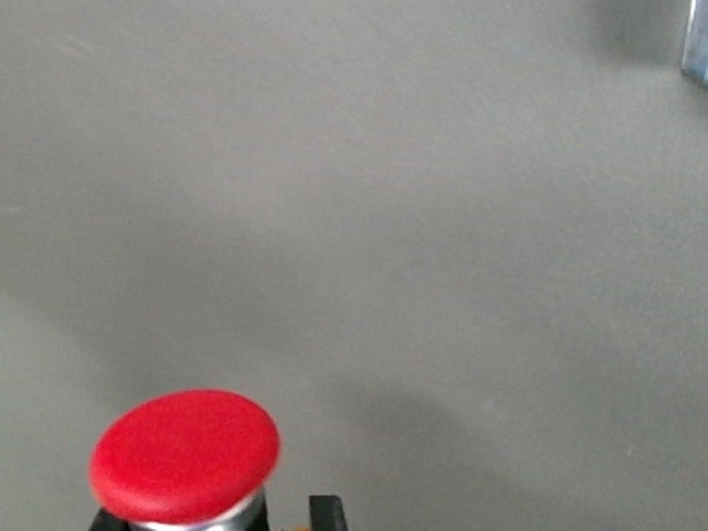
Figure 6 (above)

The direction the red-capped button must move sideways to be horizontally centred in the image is right.
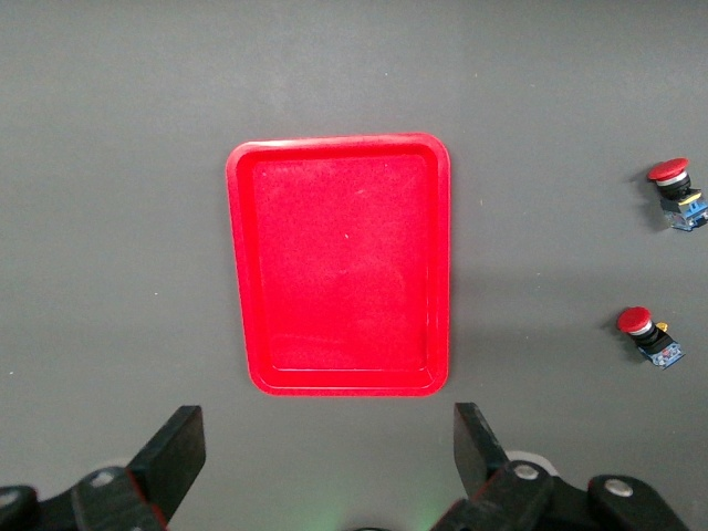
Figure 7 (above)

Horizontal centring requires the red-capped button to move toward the left.
